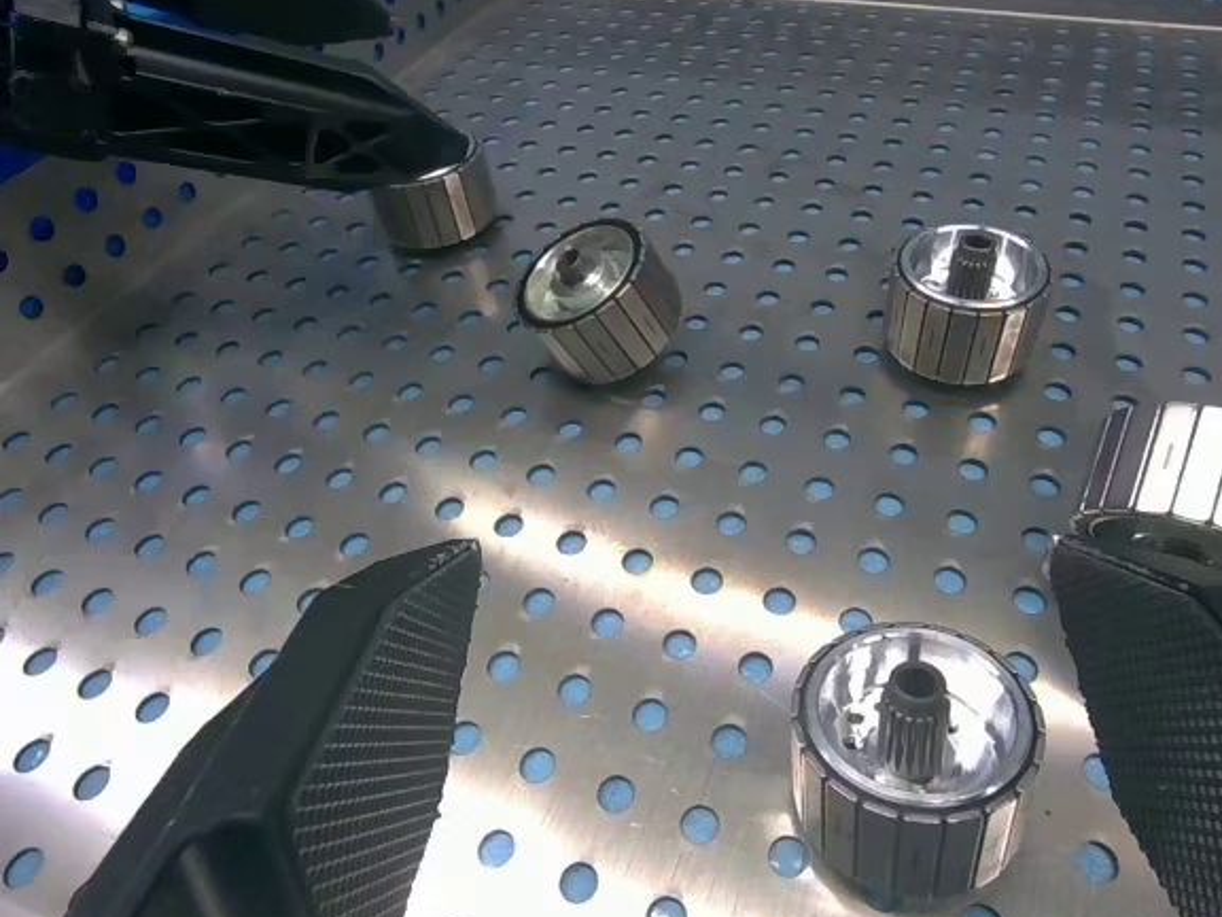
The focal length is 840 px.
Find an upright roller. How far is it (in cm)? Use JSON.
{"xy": [915, 756], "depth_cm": 12.3}
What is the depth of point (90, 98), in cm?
19.1
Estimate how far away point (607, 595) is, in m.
0.185
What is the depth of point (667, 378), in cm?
23.0
